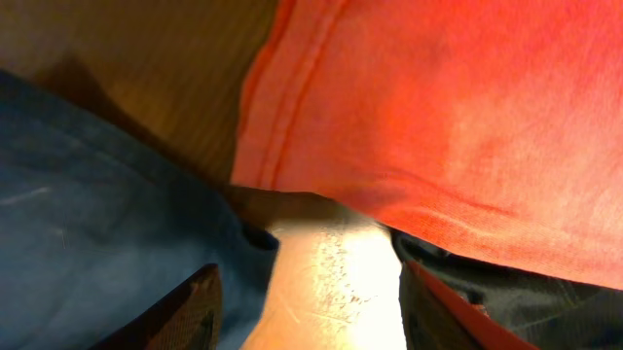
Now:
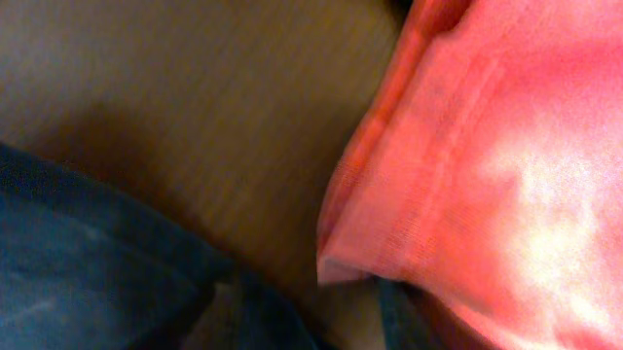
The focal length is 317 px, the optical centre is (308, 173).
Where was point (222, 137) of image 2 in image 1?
[163, 65]
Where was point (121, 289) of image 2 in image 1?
[98, 180]
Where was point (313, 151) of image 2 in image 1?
[229, 71]
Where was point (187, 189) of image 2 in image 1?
[141, 106]
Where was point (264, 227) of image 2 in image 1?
[199, 129]
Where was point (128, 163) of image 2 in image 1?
[96, 90]
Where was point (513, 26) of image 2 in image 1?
out of view
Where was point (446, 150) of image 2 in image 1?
[312, 58]
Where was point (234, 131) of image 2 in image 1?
[171, 60]
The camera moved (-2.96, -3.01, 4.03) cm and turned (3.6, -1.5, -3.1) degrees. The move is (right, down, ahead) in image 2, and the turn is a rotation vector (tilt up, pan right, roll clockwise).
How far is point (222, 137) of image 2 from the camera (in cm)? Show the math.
Same point in image 1: (163, 65)
Lens distortion: small
Corrected for the turn = (163, 65) rotated by (-3.6, 1.5, 3.1) degrees = (181, 81)
Parallax in y = 81 − 137 = -56 px
Pixels from centre = 81 − 173 = -92 px
Depth = (focal length × move down − pixels from centre × move ahead) / parallax = (317 × (-3.01) − (-92) × 4.03) / (-56) = (-954.17 − (-370.76)) / (-56) = -583.41 / (-56) = 10.4 cm
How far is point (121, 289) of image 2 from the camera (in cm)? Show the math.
Same point in image 1: (98, 180)
Lens distortion: small
Corrected for the turn = (98, 180) rotated by (-3.6, 1.5, 3.1) degrees = (109, 189)
Parallax in y = 189 − 289 = -100 px
Pixels from centre = 189 − 173 = 16 px
Depth = (focal length × move down − pixels from centre × move ahead) / parallax = (317 × (-3.01) − 16 × 4.03) / (-100) = (-954.17 − 64.48) / (-100) = -1018.65 / (-100) = 10.2 cm
